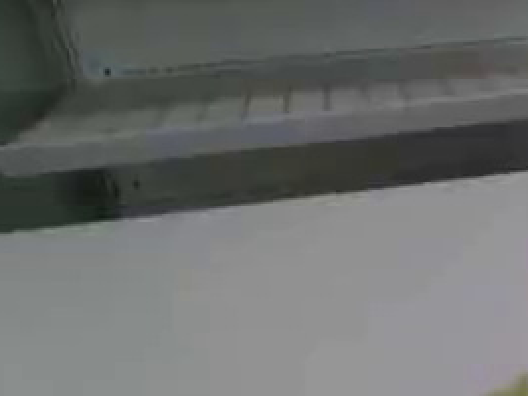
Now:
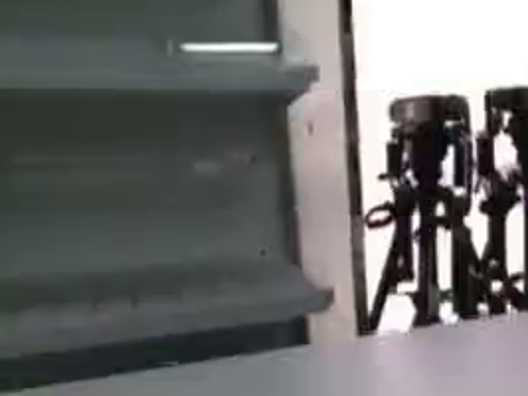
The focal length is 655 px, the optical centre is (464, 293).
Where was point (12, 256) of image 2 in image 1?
[306, 29]
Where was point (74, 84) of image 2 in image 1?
out of view
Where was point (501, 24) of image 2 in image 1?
out of view
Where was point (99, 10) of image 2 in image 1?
out of view
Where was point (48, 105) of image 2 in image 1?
out of view
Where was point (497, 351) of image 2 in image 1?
out of view
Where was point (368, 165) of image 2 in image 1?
out of view
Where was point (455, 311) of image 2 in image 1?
out of view
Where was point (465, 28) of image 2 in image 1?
out of view
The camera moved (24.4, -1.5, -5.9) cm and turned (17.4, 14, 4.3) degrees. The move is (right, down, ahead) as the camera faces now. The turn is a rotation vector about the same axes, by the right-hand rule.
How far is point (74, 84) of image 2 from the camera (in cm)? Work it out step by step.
Same point in image 1: out of view, so can't triangulate
Estimated depth ≈ 88.3 cm
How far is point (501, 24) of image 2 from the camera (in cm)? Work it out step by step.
Same point in image 1: out of view, so can't triangulate
Estimated depth ≈ 181.2 cm
